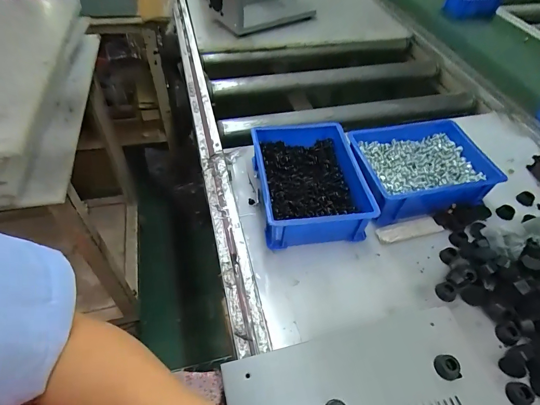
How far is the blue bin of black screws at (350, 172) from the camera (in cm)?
50.3
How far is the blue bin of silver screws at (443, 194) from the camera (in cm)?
52.8
